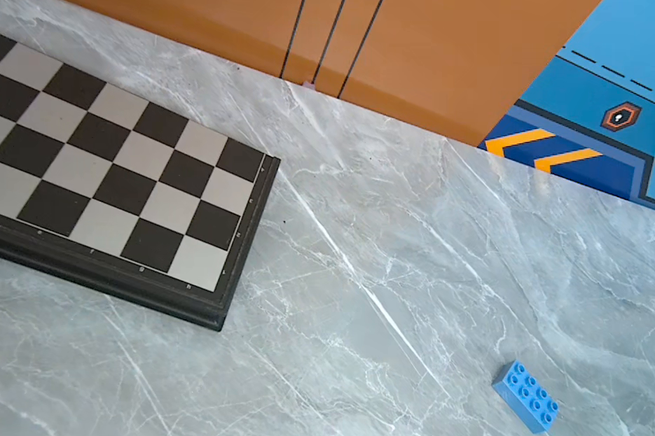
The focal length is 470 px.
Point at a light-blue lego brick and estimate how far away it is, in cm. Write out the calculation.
Pixel: (520, 390)
Edges: (505, 373), (551, 425)
Size in the image = √((551 - 505)² + (425 - 373)²) = 69 px
Physical size ≈ 6.6 cm
Depth = focal length · physical size / size in the image = 470 · 6.6 / 69 = 45.0 cm
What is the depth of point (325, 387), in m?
0.413
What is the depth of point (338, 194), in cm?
50.5
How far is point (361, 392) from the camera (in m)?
0.425
